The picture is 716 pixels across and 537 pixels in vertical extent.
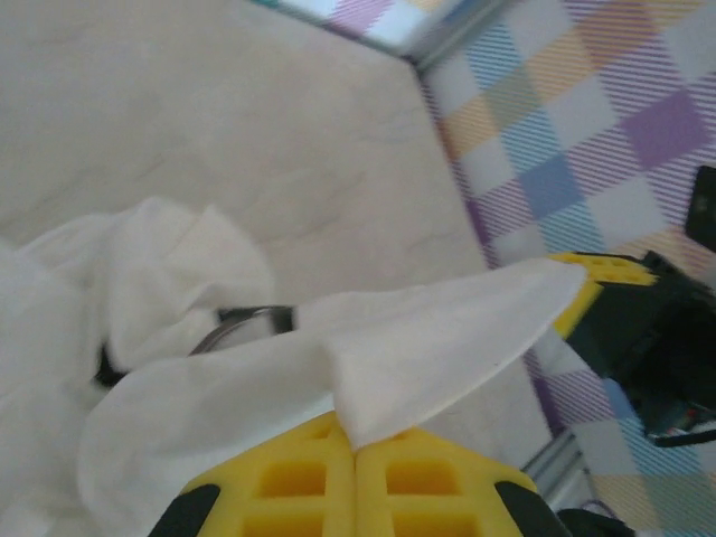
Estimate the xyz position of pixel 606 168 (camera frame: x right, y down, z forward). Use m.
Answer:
(0.399, -0.159, 0.681)

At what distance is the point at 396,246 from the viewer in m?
0.601

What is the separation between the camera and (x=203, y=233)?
0.372 meters

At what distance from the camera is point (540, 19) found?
0.725 m

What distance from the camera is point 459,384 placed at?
98 mm

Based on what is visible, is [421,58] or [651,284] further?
[421,58]

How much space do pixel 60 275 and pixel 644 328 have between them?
0.365 meters

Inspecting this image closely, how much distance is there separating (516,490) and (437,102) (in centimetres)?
90.4

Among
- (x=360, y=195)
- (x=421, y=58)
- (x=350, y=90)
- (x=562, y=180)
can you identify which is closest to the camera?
(x=360, y=195)

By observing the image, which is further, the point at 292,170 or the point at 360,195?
the point at 360,195

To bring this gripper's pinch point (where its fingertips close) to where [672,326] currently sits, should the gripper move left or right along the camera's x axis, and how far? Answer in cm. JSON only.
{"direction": "right", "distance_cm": 16.4}

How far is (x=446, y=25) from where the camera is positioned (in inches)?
31.43

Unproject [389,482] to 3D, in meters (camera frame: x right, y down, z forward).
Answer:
(0.006, 0.034, 0.069)

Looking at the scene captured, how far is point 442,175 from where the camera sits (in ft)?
2.487

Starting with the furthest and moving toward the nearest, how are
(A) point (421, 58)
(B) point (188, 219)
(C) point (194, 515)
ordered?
(A) point (421, 58)
(B) point (188, 219)
(C) point (194, 515)

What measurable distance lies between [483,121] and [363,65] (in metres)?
0.255

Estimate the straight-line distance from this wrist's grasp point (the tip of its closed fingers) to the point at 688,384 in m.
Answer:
0.198

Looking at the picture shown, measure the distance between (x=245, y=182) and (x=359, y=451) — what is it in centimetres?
42.7

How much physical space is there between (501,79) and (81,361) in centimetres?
77.3

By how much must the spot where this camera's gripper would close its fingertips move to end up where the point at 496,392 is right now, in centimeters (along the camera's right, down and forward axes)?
(21.0, 14.3, 54.6)

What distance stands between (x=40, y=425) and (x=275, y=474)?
29.2cm

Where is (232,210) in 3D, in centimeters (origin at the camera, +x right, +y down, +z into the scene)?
(-12.0, -5.9, 44.2)

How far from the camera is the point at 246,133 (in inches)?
19.27

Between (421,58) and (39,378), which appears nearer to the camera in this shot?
(39,378)

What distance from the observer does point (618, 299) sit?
0.218 meters

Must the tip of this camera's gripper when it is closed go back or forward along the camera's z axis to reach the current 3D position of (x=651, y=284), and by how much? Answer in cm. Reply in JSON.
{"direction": "forward", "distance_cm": 12.7}

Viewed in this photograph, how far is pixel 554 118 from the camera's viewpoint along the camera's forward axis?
72.6 cm
